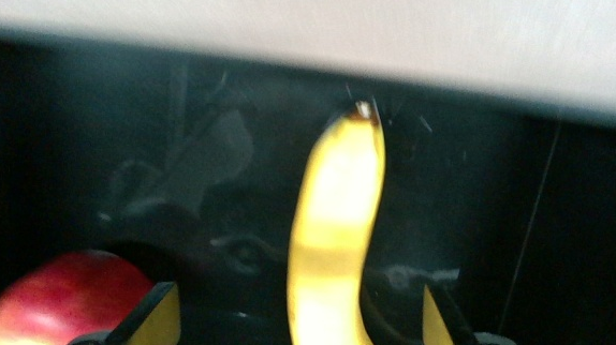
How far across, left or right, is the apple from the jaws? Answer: left by 10.6 cm
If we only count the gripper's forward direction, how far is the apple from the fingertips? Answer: 3.2 cm
